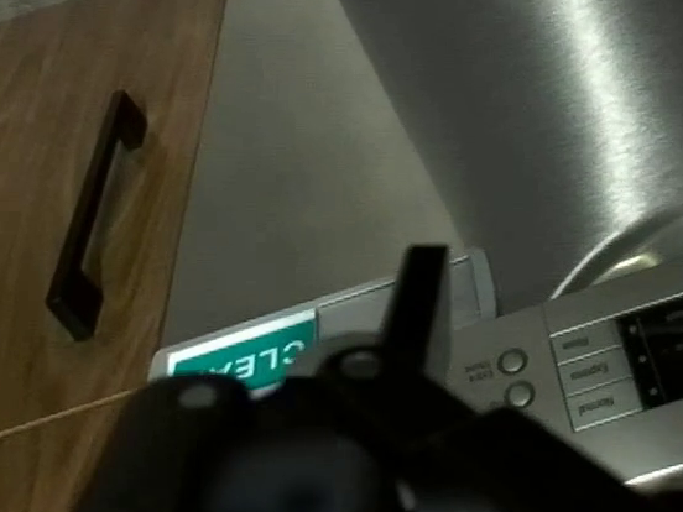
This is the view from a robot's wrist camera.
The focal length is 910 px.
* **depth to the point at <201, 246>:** 21.7 inches
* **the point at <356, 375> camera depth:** 4.5 inches
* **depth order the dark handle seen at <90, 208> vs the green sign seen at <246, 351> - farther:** the dark handle
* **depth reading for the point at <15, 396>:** 22.0 inches
